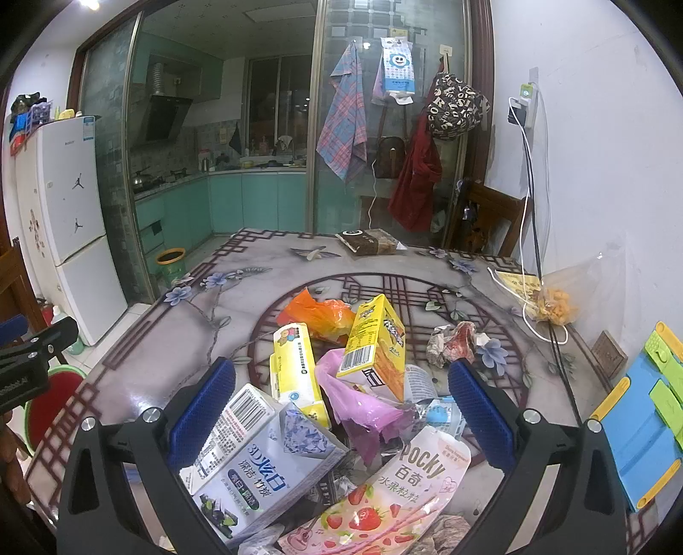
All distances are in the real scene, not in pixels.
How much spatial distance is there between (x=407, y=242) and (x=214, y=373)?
48.26 inches

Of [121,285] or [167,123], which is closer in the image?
[121,285]

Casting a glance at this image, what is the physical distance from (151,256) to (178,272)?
31.8 cm

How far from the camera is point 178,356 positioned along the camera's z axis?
0.316 meters

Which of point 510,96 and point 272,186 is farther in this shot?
point 272,186

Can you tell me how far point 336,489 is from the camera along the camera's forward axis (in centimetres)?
17.4

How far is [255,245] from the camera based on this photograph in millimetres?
666

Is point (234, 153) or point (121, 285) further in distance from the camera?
point (234, 153)

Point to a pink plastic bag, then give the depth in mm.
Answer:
(363, 406), 182 mm

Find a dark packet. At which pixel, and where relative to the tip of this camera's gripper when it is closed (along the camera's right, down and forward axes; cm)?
(367, 241), offset (6.2, -15.0, 51.0)

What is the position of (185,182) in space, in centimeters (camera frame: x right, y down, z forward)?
(-150.3, -101.4, 203.8)

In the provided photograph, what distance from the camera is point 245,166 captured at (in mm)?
2626

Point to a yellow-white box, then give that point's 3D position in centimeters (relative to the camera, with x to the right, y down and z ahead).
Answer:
(295, 372), at (-4.8, 8.6, 25.8)

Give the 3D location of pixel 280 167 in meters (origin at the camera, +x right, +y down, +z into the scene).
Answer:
(-0.667, -1.312, 2.584)

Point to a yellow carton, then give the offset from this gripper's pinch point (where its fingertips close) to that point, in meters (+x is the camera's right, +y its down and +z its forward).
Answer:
[376,346], offset (0.028, 0.013, 0.090)

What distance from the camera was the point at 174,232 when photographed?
203.6cm

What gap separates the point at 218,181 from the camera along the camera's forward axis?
2.472 m

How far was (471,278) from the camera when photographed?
584 mm

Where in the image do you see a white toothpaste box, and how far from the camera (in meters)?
(261, 465), 0.143 meters

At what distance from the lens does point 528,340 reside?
0.387m

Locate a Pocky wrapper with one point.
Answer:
[384, 508]

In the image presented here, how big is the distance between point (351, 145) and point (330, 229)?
449 millimetres

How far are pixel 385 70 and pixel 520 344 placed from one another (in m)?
1.049
